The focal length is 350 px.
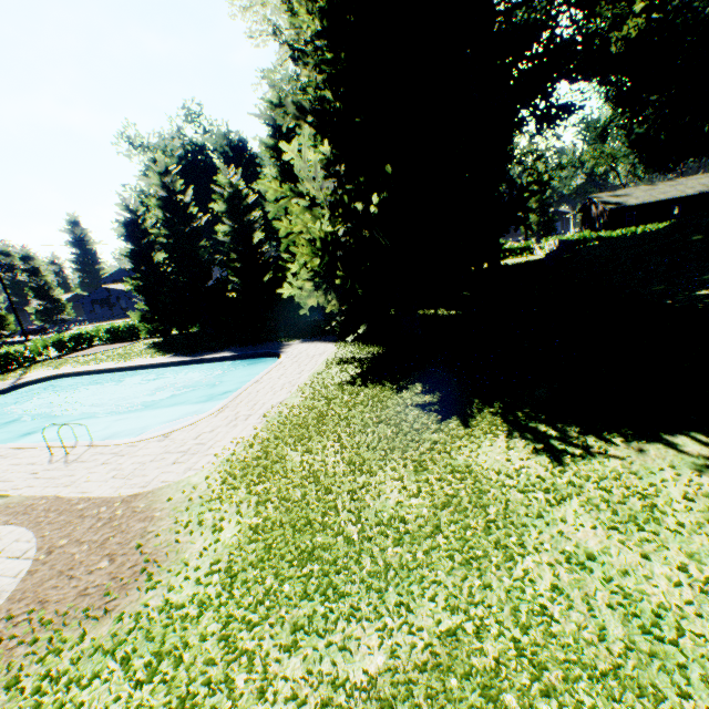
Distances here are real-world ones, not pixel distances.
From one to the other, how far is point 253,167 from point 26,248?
50712 millimetres

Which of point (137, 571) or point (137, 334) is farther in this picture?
point (137, 334)

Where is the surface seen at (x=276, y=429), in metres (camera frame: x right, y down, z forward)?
(-2.31, 2.21, 10.50)

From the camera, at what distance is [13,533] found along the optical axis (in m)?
7.74

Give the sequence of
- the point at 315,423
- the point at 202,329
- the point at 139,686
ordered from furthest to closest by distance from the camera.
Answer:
the point at 202,329
the point at 315,423
the point at 139,686

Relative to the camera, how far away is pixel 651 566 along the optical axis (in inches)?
183

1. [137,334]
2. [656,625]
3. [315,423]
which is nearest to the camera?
[656,625]

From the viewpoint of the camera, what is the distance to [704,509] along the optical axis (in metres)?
5.33

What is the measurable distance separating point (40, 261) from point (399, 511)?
8650 cm

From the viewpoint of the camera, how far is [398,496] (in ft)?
22.2

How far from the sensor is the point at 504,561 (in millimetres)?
5055

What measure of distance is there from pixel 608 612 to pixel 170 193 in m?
32.1

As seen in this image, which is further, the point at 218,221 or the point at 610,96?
the point at 218,221

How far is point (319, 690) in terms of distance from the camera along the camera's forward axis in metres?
3.86

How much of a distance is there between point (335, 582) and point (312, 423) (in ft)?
18.0

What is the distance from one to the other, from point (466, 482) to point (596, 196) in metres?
60.1

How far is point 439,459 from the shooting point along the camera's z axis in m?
7.71

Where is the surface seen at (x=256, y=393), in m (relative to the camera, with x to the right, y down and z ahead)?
(-3.82, 1.53, 13.80)

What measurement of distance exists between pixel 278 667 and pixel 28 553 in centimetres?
620

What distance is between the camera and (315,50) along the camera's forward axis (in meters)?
12.0

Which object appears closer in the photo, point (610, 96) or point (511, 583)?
point (511, 583)

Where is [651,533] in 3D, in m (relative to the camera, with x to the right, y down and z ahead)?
(4.29, 2.58, 5.11)

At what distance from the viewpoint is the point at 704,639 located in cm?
376
